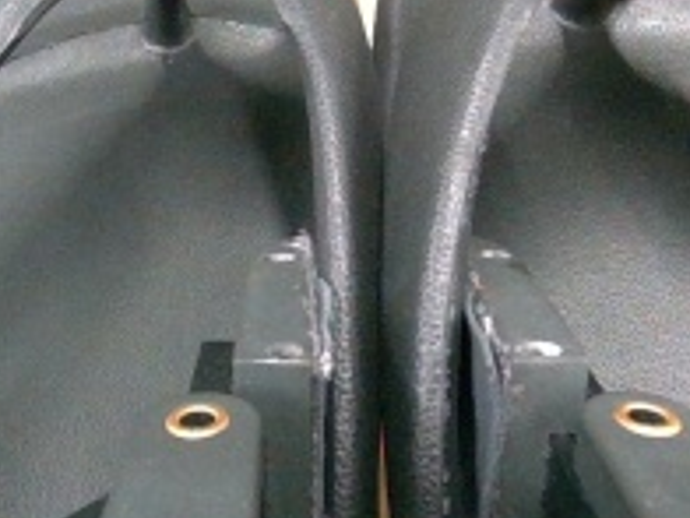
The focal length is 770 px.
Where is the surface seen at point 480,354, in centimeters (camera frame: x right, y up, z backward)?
(1.4, -1.0, -8.3)

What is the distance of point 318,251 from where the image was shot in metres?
0.10

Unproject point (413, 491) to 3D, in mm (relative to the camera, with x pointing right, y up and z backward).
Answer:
(7, -25, -84)

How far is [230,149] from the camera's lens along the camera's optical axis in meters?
0.16

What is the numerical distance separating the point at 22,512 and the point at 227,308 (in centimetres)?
4.7

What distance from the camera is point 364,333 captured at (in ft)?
0.30

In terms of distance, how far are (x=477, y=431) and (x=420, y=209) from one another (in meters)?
0.03

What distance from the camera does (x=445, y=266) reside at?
8.8cm

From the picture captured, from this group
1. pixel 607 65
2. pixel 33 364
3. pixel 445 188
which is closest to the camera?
pixel 445 188

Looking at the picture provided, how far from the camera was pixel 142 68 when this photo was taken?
17.3cm

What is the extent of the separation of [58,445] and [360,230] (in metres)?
0.07

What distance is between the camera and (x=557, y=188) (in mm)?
144

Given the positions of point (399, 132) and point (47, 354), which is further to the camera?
point (47, 354)

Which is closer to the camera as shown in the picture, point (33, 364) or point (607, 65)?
point (33, 364)

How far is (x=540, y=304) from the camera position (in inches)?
3.37

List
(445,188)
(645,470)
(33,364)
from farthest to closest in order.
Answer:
(33,364) > (445,188) > (645,470)

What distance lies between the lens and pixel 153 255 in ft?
0.50

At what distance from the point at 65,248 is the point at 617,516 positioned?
123 millimetres

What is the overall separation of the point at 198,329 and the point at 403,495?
0.204ft

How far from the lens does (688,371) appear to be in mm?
115

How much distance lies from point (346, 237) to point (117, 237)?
0.08 m

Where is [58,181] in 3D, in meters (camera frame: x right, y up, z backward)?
(-0.062, 0.017, -0.162)
